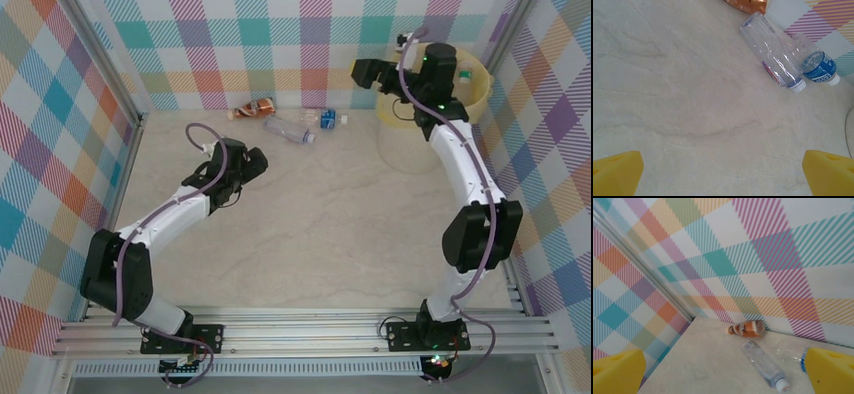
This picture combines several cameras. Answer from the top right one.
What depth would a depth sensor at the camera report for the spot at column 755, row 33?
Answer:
Somewhere near 30.8 centimeters.
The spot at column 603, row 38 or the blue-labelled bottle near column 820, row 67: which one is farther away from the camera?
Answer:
That would be the blue-labelled bottle near column 820, row 67.
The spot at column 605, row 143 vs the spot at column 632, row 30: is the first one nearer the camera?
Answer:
yes
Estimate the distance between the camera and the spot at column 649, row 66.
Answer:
Approximately 24.0 centimeters.
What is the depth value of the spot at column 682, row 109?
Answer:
About 24.5 centimeters.
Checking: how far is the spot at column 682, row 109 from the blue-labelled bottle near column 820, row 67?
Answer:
roughly 31.3 centimeters
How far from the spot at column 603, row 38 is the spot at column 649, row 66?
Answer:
About 7.1 centimeters, straight-line.
